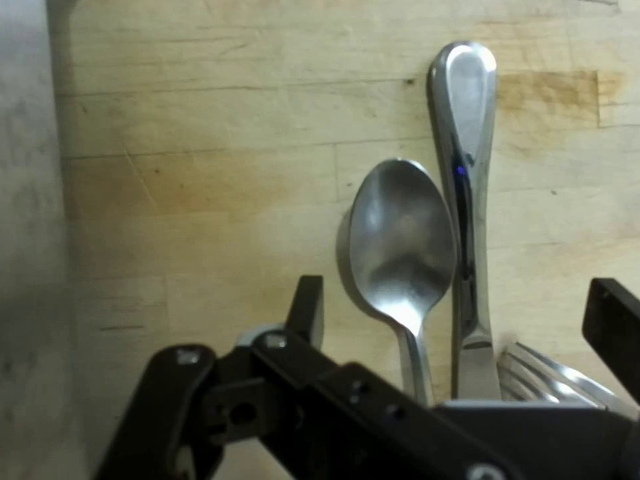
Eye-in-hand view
[request] Checking: how far is the fork seen at 553,380 from my camera right now, in centimetres? Number only.
[reply] 19.6
[request] What is the true 3D distance from point 463,305 to the counter seen at 197,234, in centimetres? Number only.
[reply] 11.0
[request] Quick one: depth of point 271,127, in centimetres? Number only.
[reply] 19.4
[request] What is the depth value of the silver spoon seen at 403,229, in centimetres? Number only.
[reply] 18.3
[request] Quick check: how far is the silver spoon seen at 403,229 from the fork seen at 553,380, in centimetres? Number only.
[reply] 9.2
[request] Along the viewing direction, how far away is point 425,388, in centimetres? Number only.
[reply] 19.8
[request] Camera-to-point 624,347 range, in centimetres? Number only.
[reply] 12.9
